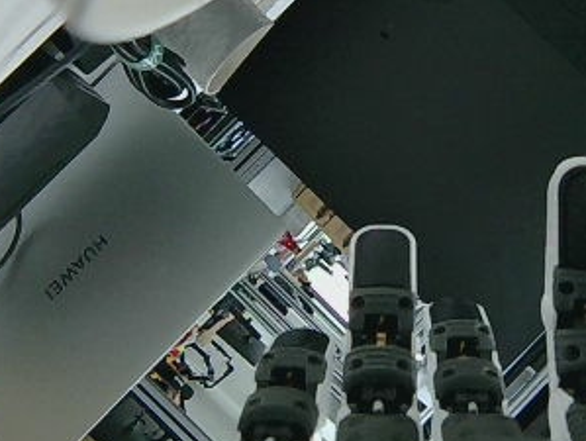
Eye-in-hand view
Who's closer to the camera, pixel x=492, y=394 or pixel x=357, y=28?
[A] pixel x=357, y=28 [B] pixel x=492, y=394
[B] pixel x=492, y=394
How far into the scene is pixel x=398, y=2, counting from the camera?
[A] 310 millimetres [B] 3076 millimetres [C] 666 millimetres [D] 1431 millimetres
[C] 666 millimetres
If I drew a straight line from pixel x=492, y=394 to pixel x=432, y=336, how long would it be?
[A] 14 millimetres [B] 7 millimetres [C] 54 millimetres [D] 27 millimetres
[D] 27 millimetres
